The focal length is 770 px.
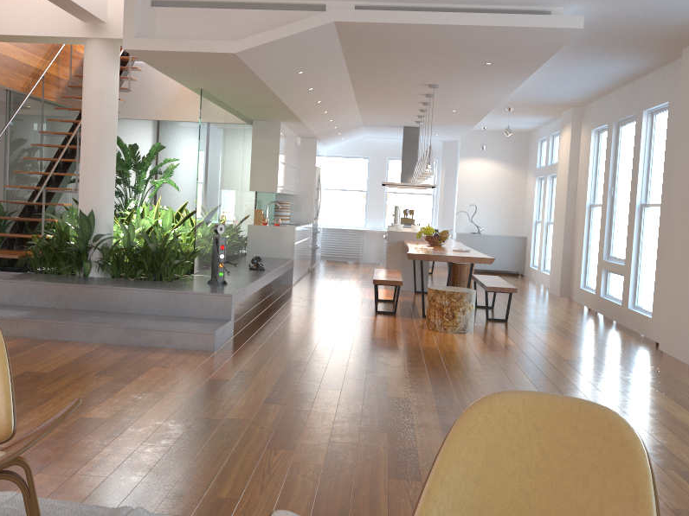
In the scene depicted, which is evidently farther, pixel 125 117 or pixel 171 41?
pixel 125 117

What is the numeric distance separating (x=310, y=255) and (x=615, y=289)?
5409 millimetres

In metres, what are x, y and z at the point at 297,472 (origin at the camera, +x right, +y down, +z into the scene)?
(-0.21, 0.93, 3.34)

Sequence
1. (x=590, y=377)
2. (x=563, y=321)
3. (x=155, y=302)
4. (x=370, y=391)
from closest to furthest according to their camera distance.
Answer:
(x=370, y=391) < (x=590, y=377) < (x=155, y=302) < (x=563, y=321)

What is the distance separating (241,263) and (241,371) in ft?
14.4

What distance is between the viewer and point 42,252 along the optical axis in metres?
7.17

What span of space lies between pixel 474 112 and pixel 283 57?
4.92 meters

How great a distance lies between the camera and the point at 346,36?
619 centimetres

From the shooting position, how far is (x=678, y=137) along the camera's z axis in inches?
274

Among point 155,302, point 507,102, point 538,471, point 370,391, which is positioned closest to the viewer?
point 538,471

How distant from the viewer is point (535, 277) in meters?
13.6

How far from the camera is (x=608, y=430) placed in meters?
1.80

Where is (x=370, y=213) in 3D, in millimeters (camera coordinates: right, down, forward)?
(533, -918, 15675)

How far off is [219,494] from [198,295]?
3496mm

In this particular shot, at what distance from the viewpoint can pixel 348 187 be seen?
15.8m

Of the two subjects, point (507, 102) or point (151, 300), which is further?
point (507, 102)

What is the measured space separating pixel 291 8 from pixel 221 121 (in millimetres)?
2977

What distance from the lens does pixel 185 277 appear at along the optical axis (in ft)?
24.7

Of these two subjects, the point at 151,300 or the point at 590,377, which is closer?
the point at 590,377

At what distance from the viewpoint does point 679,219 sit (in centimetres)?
682

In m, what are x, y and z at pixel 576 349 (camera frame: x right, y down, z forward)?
(2.03, 0.81, 6.87)

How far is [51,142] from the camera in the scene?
32.0 ft

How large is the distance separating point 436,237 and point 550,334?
2400 mm
